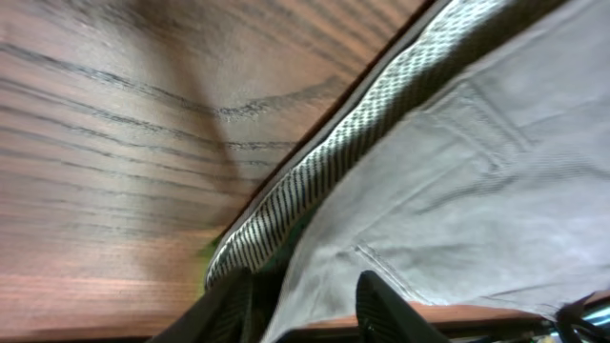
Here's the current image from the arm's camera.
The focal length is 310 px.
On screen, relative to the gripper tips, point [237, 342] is lower.
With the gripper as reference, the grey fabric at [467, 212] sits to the right.
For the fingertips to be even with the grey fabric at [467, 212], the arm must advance 3 centimeters.
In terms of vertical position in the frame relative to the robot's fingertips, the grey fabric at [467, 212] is further up.
